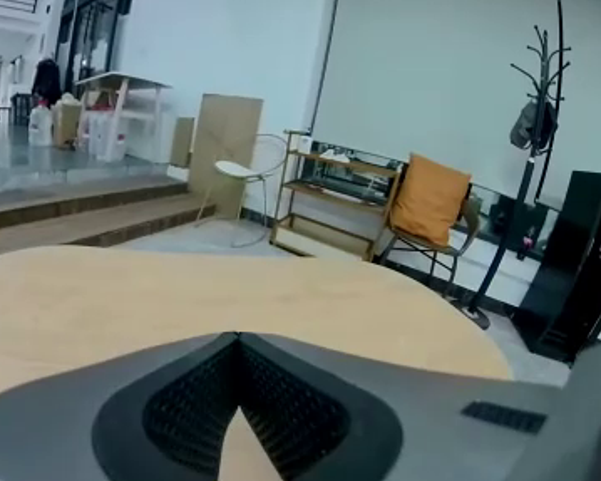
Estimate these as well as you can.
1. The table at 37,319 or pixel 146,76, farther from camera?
pixel 146,76
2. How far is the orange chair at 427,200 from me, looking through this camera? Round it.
5 feet
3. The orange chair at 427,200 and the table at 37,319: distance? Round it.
6 feet
